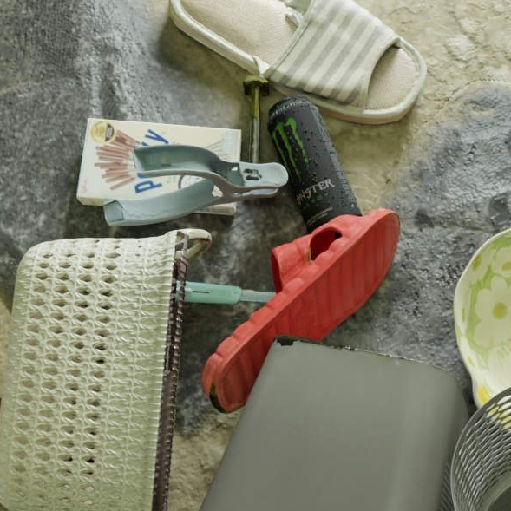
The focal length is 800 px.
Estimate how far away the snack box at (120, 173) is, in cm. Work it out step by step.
Edge pixels: (83, 147), (240, 159)
Actual span parallel to the image plane ≈ 15.2 cm
Span in pixels = √((240 − 83)² + (159 − 147)²) = 157 px
Distance from the camera = focal length × actual span / span in pixels = 800 × 15.2 / 157 = 77.5 cm
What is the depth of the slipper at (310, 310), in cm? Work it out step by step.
Edge pixels: (202, 378), (397, 214)
Actual span parallel to the image plane ≈ 22.2 cm
Span in pixels = √((397 − 202)² + (378 − 214)²) = 255 px
Distance from the camera = focal length × actual span / span in pixels = 800 × 22.2 / 255 = 69.6 cm
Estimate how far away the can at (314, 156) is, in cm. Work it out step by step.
Edge pixels: (285, 98), (333, 219)
Actual span parallel to the image plane ≈ 12.3 cm
Span in pixels = √((333 − 285)² + (219 − 98)²) = 130 px
Distance from the camera = focal length × actual span / span in pixels = 800 × 12.3 / 130 = 75.7 cm
